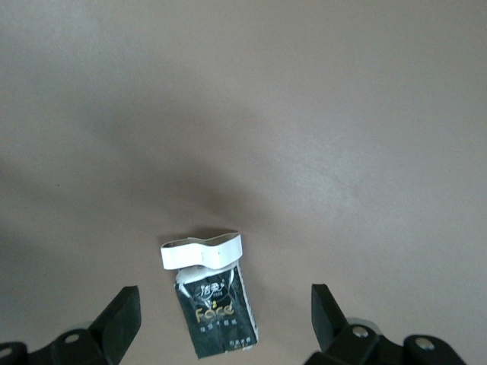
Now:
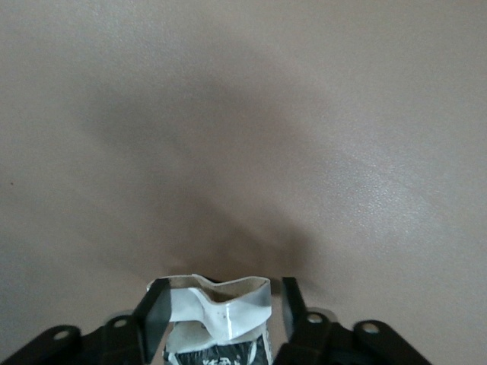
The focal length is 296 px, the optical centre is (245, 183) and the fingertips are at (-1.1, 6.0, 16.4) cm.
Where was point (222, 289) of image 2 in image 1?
[210, 242]
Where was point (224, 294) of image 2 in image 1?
[212, 244]
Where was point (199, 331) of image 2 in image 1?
[197, 270]
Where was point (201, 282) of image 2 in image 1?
[196, 240]
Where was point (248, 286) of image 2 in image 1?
[227, 238]
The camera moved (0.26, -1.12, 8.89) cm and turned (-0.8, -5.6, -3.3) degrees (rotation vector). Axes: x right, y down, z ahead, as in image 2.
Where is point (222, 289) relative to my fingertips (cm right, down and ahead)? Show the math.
Same point in image 1: (210, 242)
Lens distortion: small
Without the rotation = (210, 242) rotated by (0.8, 5.6, 3.3) degrees = (236, 236)
Parallax in y = 236 − 289 = -53 px
Pixels from centre = 236 − 183 = 53 px
Depth = (focal length × move down − pixels from centre × move ahead) / parallax = (296 × (-1.12) − 53 × 8.89) / (-53) = (-331.52 − 471.17) / (-53) = -802.69 / (-53) = 15.1 cm
Right of the camera = (x − centre x) × depth / focal length = (222 − 245) × 15.1 / 296 = -1.2 cm
Down from the camera = (y − centre y) × depth / focal length = (289 − 183) × 15.1 / 296 = 5.4 cm
From the fingertips = (right, down, depth) − fingertips = (-1.2, 5.4, 15.1) − (-1.1, 6.0, 16.4) = (-0.1, -0.6, -1.3) cm
If I closed now, would that point be between the fingertips? yes
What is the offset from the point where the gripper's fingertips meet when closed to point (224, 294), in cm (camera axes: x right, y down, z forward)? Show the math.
Same point in image 1: (212, 244)
Lens distortion: small
Without the rotation = (212, 244) rotated by (0.8, 5.6, 3.3) degrees = (238, 238)
Parallax in y = 238 − 294 = -56 px
Pixels from centre = 238 − 183 = 55 px
Depth = (focal length × move down − pixels from centre × move ahead) / parallax = (296 × (-1.12) − 55 × 8.89) / (-56) = (-331.52 − 488.95) / (-56) = -820.47 / (-56) = 14.7 cm
Right of the camera = (x − centre x) × depth / focal length = (224 − 245) × 14.7 / 296 = -1.0 cm
Down from the camera = (y − centre y) × depth / focal length = (294 − 183) × 14.7 / 296 = 5.5 cm
From the fingertips = (right, down, depth) − fingertips = (-1.0, 5.5, 14.7) − (-1.1, 6.0, 16.4) = (0.1, -0.5, -1.7) cm
If I closed now, would that point be between the fingertips? yes
